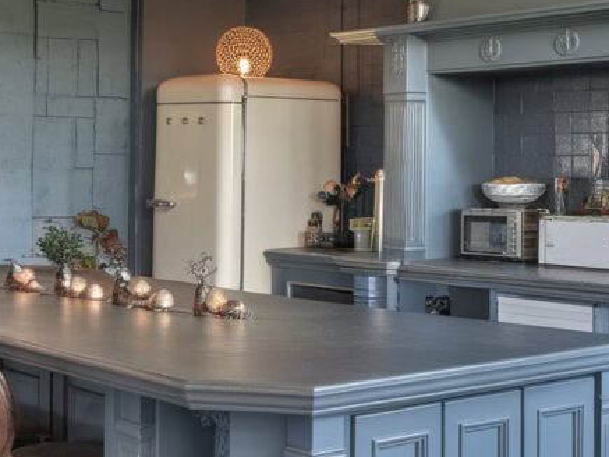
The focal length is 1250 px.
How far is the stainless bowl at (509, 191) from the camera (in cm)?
573.4
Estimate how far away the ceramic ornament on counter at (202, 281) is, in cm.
379.4
